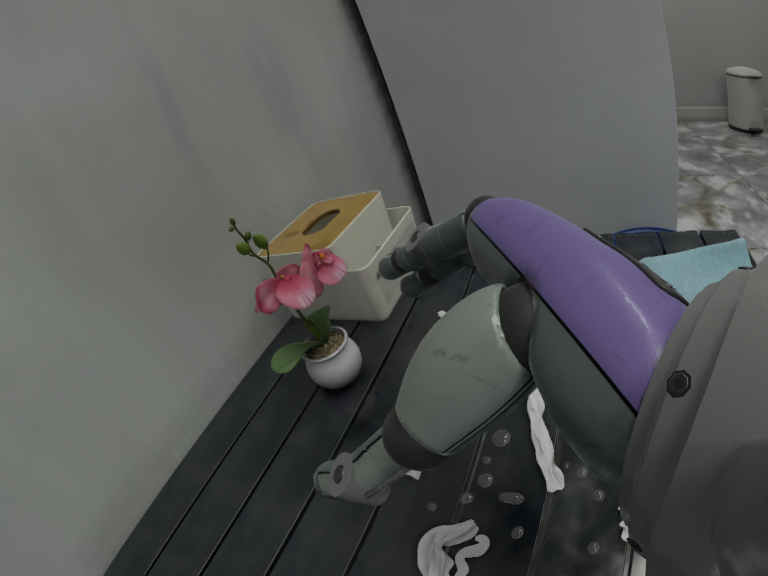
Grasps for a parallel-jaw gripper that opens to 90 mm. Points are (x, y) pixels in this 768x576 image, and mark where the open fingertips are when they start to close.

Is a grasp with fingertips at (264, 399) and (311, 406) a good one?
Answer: No

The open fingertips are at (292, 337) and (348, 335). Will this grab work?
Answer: Yes

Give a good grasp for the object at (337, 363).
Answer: [[296, 323], [350, 327]]

